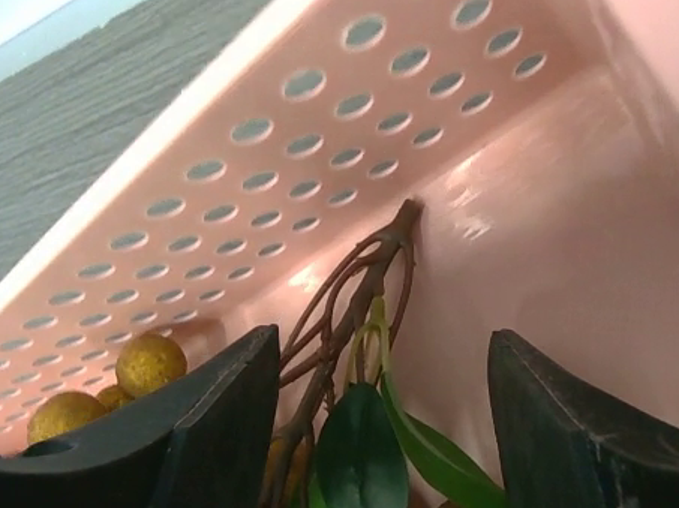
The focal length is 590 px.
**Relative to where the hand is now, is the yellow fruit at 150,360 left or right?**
left

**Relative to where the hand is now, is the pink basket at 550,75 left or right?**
right

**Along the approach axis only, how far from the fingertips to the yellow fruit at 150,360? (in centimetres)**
0.9

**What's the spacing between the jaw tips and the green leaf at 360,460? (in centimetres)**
3.1

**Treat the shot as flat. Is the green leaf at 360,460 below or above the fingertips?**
below

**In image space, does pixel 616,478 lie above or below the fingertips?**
below

